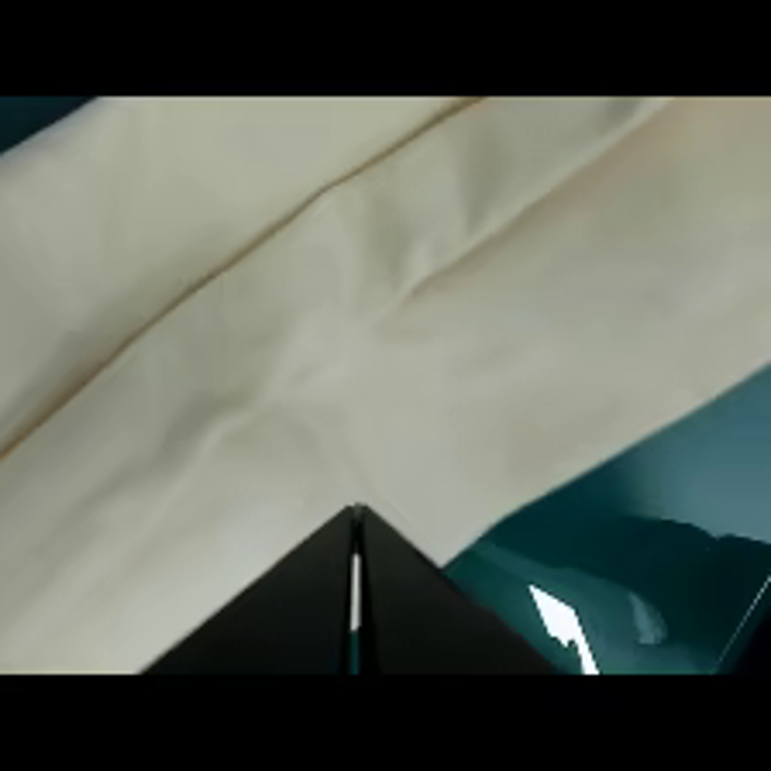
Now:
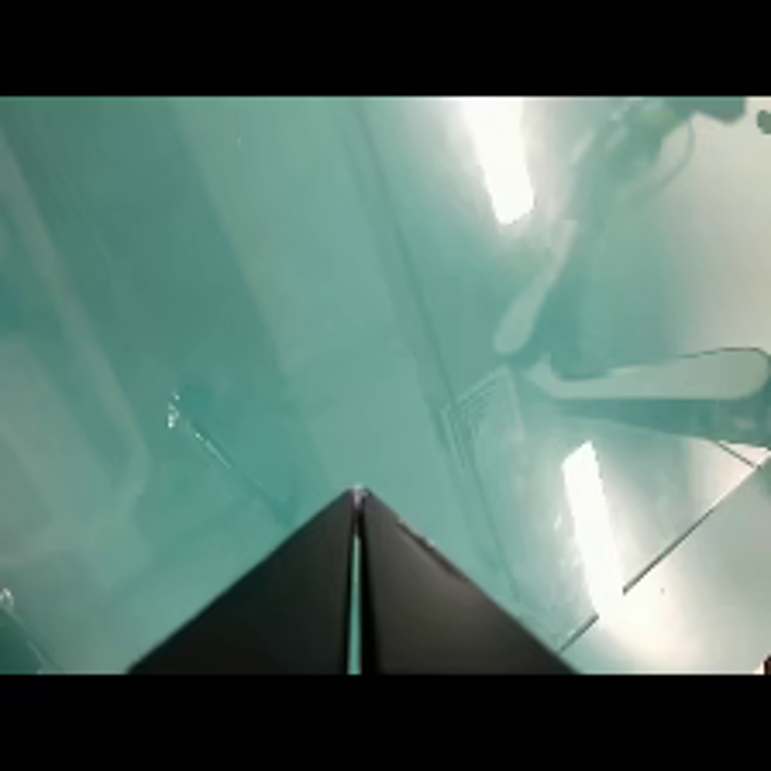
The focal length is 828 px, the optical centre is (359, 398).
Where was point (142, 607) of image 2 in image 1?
out of view
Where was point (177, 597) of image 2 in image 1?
out of view
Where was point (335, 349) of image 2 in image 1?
out of view
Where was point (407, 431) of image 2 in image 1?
out of view
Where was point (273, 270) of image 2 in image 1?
out of view
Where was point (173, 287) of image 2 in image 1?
out of view
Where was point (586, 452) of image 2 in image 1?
out of view
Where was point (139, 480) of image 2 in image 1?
out of view
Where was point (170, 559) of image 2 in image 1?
out of view
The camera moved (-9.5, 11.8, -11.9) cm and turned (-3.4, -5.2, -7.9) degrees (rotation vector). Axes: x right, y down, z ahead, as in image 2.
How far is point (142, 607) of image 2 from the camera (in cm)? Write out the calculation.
Match in image 1: out of view, so can't triangulate
Estimated depth ≈ 35.2 cm
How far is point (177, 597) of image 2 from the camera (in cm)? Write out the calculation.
Match in image 1: out of view, so can't triangulate
Estimated depth ≈ 36.0 cm
